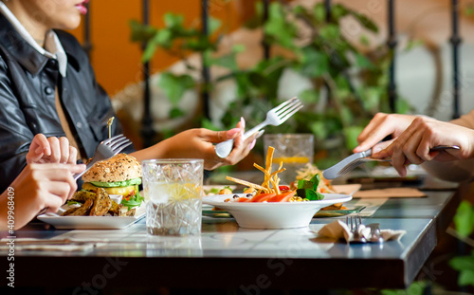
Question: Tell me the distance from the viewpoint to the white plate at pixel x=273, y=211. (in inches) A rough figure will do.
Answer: 69 in

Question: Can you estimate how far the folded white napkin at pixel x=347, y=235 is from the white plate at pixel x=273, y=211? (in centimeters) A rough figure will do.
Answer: 18 cm

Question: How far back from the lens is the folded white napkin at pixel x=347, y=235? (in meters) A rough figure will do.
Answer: 1.60 m

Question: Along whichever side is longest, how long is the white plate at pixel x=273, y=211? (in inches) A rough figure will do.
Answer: 10 in

